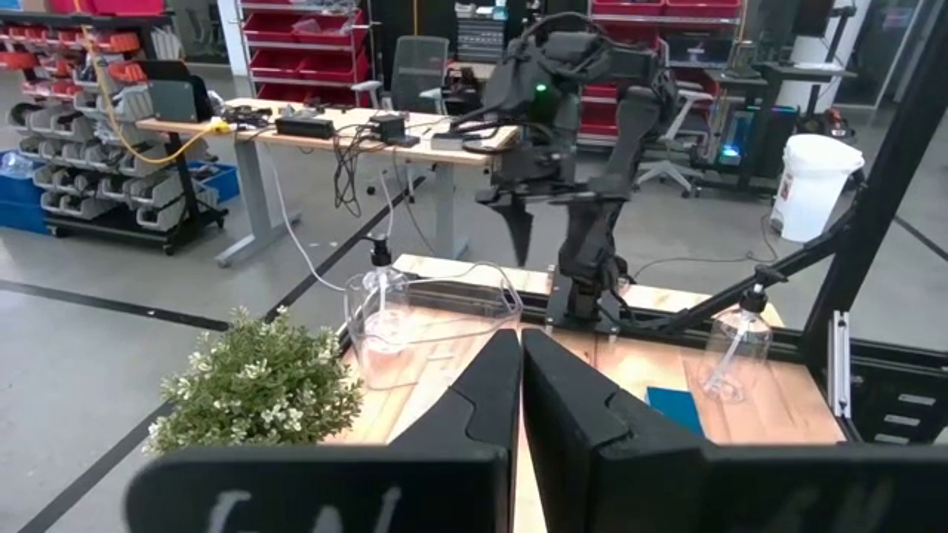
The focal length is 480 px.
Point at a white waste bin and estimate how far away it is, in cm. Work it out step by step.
Pixel: (821, 160)
Edge pixels: (785, 239), (832, 139)
Apparent span = sqrt((832 - 785)^2 + (239 - 139)^2) = 110 px
True span ≈ 65.7 cm
Distance = focal length * true span / apparent span = 480 * 65.7 / 110 = 286.7 cm
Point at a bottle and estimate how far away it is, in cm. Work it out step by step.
Pixel: (742, 333)
Edge pixels: (723, 399), (761, 266)
Apparent span = sqrt((761 - 723)^2 + (399 - 266)^2) = 138 px
True span ≈ 20.3 cm
Distance = focal length * true span / apparent span = 480 * 20.3 / 138 = 70.6 cm
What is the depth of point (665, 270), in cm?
274.5
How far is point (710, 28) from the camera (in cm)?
363.2
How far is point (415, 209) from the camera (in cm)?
339.3
